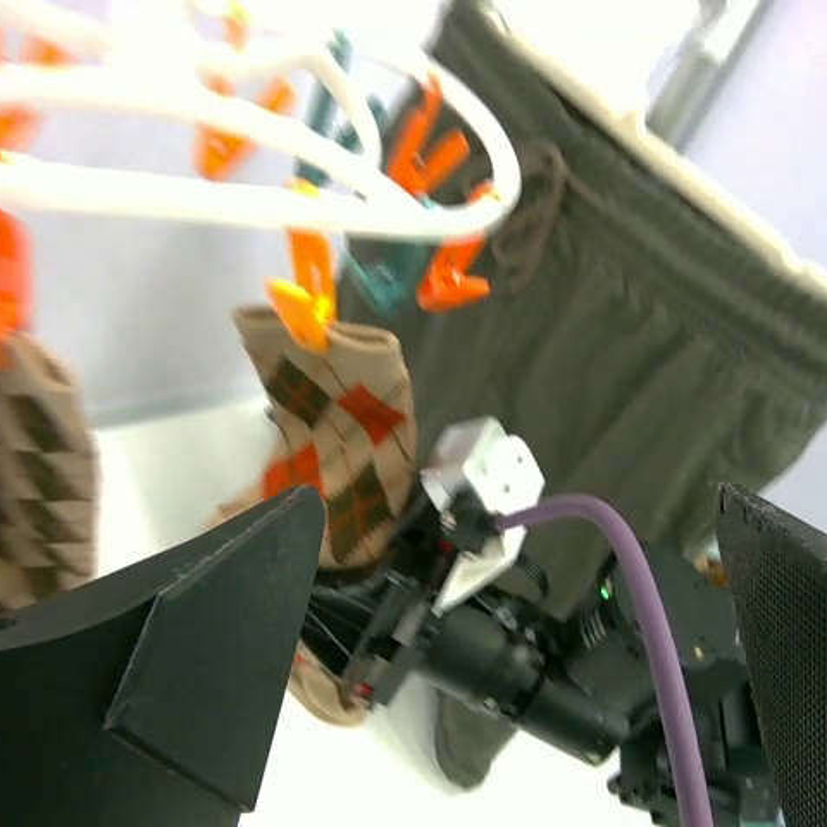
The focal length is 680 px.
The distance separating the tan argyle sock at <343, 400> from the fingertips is 18 centimeters.
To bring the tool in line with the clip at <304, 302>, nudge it left.
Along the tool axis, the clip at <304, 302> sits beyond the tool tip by 12 centimeters.
